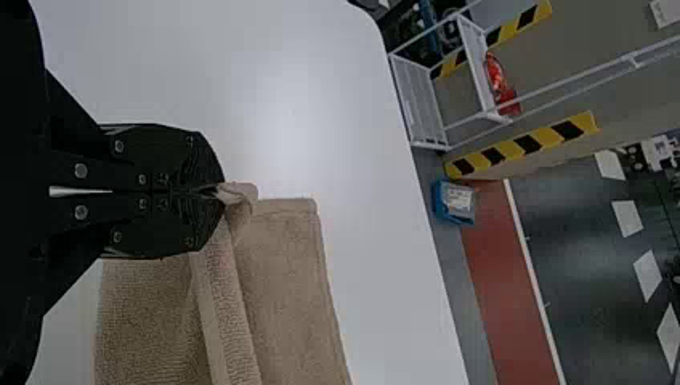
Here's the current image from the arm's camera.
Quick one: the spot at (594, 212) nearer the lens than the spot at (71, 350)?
no
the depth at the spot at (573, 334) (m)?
approx. 2.82 meters
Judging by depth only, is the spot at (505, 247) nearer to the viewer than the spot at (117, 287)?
no
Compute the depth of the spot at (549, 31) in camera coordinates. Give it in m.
approx. 1.72 meters
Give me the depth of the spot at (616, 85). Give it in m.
approx. 1.52 meters
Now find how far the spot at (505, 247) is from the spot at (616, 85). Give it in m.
approx. 1.27 meters
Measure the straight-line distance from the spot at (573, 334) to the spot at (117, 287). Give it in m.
approx. 3.50 meters
